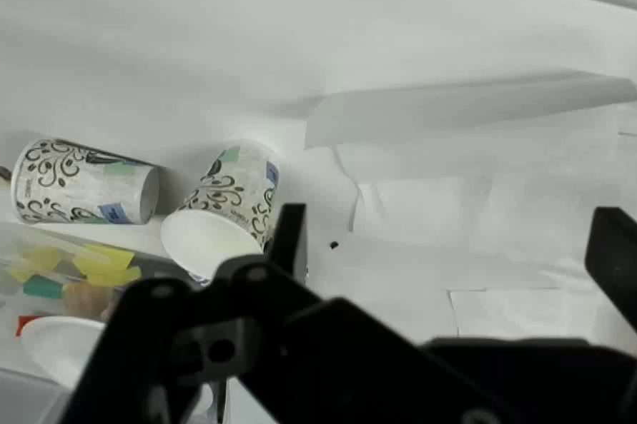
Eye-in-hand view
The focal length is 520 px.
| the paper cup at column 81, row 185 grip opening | 74 millimeters |
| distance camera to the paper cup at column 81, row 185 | 496 millimeters |
